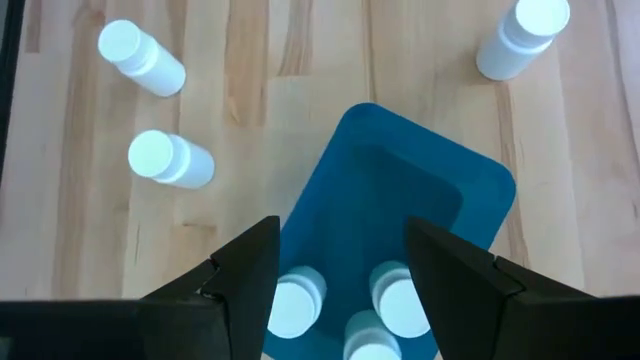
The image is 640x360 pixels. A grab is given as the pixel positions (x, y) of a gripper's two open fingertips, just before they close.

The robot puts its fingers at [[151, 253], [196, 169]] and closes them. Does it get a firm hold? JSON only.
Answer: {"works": false, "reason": "finger_hits_object"}

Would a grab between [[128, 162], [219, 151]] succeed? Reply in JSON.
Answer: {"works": true}

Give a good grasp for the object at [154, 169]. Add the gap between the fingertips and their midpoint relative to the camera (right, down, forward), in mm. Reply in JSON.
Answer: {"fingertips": [[159, 195], [187, 127]], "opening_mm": 60, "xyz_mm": [-119, -16, 267]}

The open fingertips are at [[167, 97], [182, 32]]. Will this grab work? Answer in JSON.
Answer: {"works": false, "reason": "slips"}

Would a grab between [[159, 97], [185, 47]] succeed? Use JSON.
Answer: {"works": false, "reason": "slips"}

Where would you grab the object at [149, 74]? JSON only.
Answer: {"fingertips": [[121, 86], [165, 34]]}

